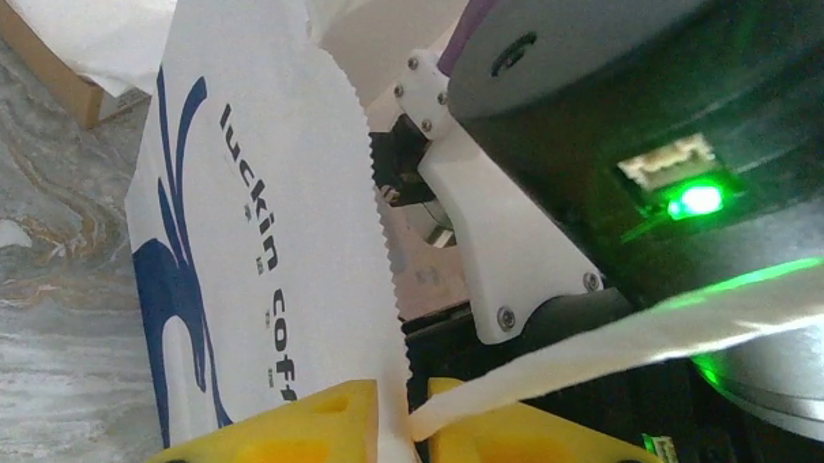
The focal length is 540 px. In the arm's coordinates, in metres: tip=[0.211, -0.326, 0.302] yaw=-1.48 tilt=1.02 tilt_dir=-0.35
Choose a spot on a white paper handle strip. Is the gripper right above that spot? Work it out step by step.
White paper handle strip: at (593, 352)
Spot straight below the gripper: (402, 410)
Gap right in the picture ≈ -0.005 m (as if seen from straight overhead; perspective puts the point's pixel right of the landing spot)
Gap up in the picture ≈ 0.003 m
Picture right, in the arm's axes = (cos(yaw), sin(yaw)) = (cos(-1.48), sin(-1.48)) = (0.091, -0.996)
Picture up, in the arm's axes = (-sin(yaw), cos(yaw)) = (0.996, 0.091)
Move = gap right × picture right + gap up × picture up = -0.005 × (0.091, -0.996) + 0.003 × (0.996, 0.091) = (0.003, 0.005) m
Goal = tip + move = (0.211, -0.326) + (0.003, 0.005) = (0.214, -0.321) m
Length of the move = √(0.003² + 0.005²) = 0.006 m
Lined up (within 0.02 m)? 0.006 < 0.02, so yes
